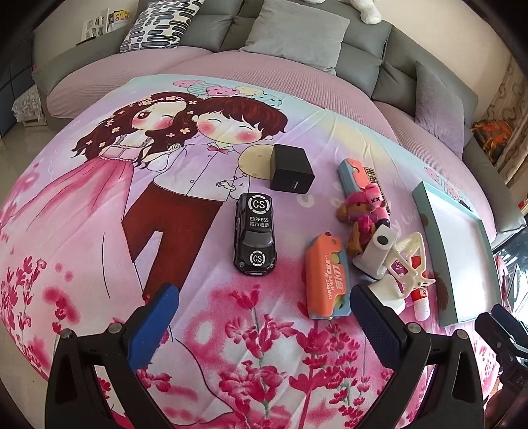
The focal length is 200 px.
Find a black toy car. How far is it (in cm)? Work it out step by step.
Pixel: (255, 255)
Edge pixels: (255, 193), (255, 275)
Span in the image = 275 − 193 = 82 px
True span ≈ 6.5 cm
Distance from the camera = focal length × true span ÷ span in the image = 200 × 6.5 ÷ 82 = 15.9 cm
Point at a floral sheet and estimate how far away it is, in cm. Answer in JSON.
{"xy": [125, 206], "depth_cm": 15.9}
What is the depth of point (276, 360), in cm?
12.4
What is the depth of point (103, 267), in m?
0.126
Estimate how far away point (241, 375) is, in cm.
11.3
